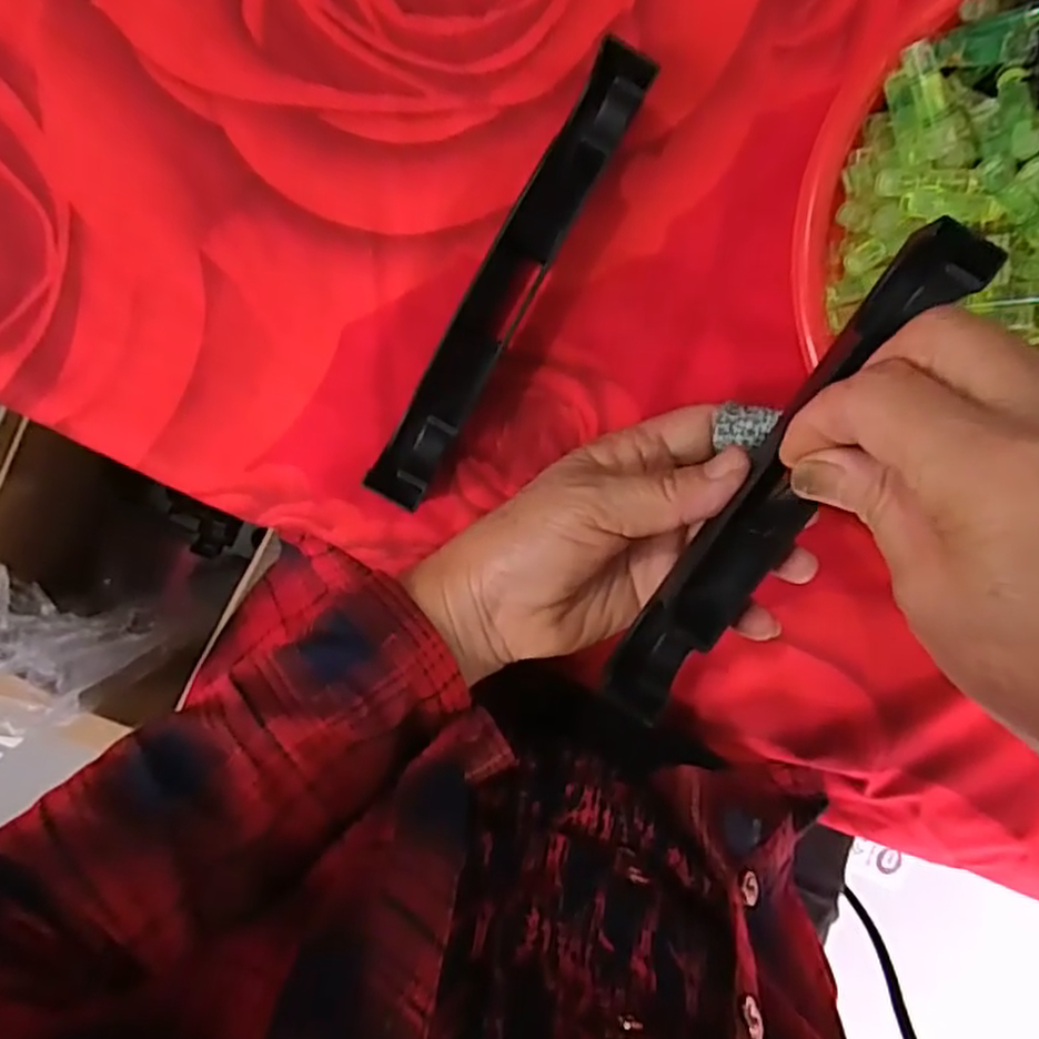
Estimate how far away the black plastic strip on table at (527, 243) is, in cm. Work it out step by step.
Opposite edges: (633, 50), (389, 501)
Actual size: about 21.0 cm
Size in pixels = sqrt((633 - 389)^2 + (501 - 50)^2) = 513 px
Focal length: about 760 px
Distance from the camera = focal length * actual size / size in pixels = 760 * 21.0 / 513 = 31.1 cm
